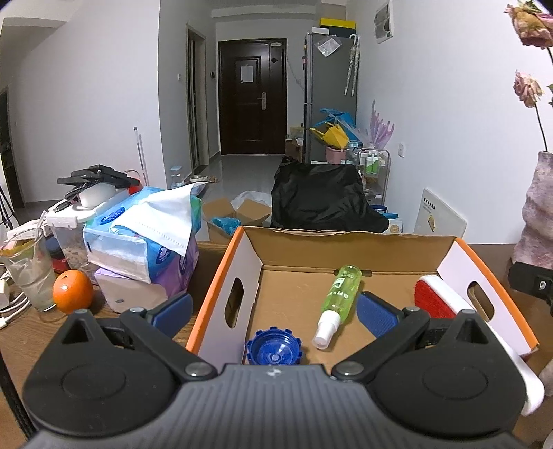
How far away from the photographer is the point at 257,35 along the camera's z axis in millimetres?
3447

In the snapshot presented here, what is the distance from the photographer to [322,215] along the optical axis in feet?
4.509

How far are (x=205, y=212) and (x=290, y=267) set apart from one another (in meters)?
1.505

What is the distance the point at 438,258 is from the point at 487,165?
75.1 centimetres

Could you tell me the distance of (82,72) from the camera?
71.11 inches

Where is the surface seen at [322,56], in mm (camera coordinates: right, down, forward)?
(500, -1845, 2260)

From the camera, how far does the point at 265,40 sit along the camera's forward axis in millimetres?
3517

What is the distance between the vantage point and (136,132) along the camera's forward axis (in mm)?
2201

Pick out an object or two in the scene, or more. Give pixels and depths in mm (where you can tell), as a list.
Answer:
- glass (29, 269)
- blue ridged cap (274, 351): 243 mm
- plastic container (69, 235): 282 mm
- green spray bottle (340, 290): 291 mm

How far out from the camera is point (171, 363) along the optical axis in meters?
0.061

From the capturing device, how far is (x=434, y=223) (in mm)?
1141

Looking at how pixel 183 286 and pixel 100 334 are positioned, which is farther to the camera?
pixel 183 286

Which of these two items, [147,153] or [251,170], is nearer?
[147,153]

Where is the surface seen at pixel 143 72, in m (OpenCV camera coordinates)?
(-1.284, -1.537, 1.924)

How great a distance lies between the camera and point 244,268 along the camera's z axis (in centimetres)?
31.4

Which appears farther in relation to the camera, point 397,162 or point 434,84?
point 397,162

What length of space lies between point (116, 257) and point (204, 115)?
148.93 inches

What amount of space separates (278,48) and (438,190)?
387.2cm
